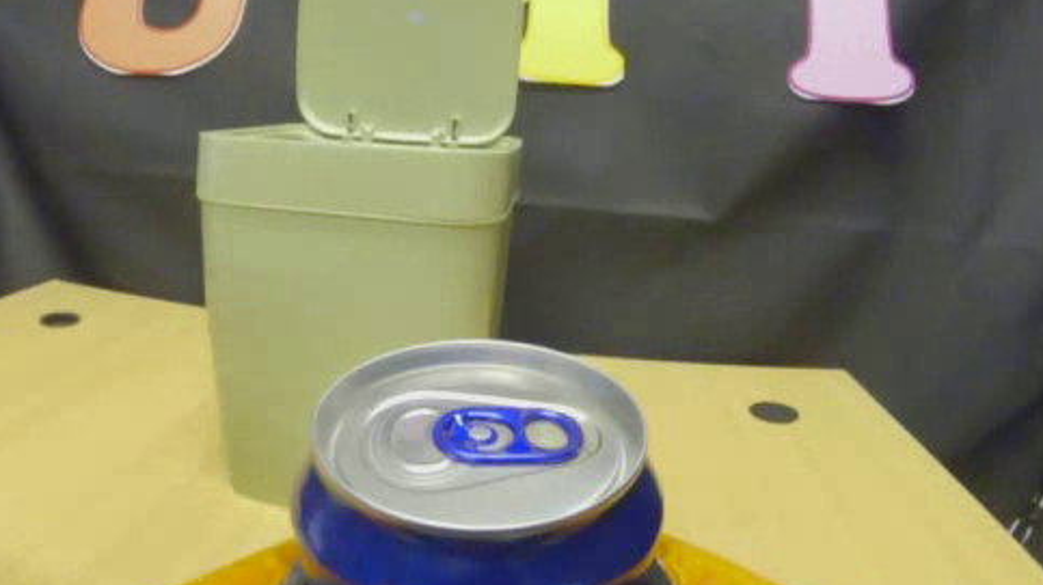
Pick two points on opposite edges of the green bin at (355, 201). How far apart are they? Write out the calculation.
Actual span ≈ 19.6 cm
Edge pixels: (202, 214), (509, 219)
Span in pixels = √((509 - 202)² + (219 - 214)²) = 307 px
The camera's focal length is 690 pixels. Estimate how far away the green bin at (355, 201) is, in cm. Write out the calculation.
Distance from the camera = focal length · actual span / span in pixels = 690 · 19.6 / 307 = 44.1 cm
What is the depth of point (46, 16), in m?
0.88
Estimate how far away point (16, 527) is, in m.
0.36
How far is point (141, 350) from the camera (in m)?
0.73
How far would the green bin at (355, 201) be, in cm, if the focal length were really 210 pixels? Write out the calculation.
Distance from the camera = focal length · actual span / span in pixels = 210 · 19.6 / 307 = 13.4 cm
